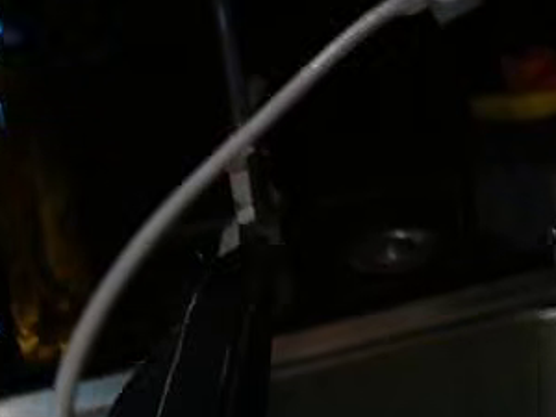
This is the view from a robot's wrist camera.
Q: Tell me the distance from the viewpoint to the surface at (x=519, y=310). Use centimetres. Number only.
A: 55.2
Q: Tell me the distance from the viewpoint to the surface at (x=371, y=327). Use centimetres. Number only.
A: 55.5
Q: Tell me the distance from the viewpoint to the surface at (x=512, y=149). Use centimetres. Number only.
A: 58.2
